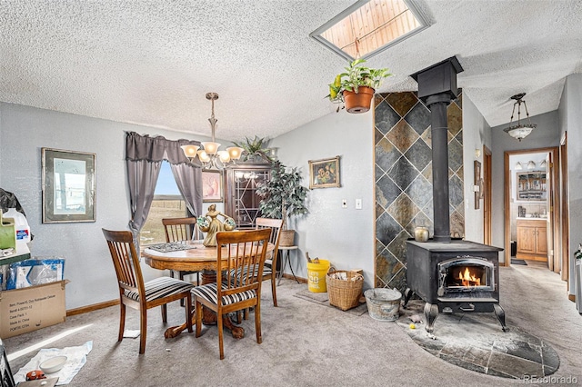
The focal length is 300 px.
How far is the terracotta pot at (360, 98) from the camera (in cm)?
220.1
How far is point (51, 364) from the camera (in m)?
2.076
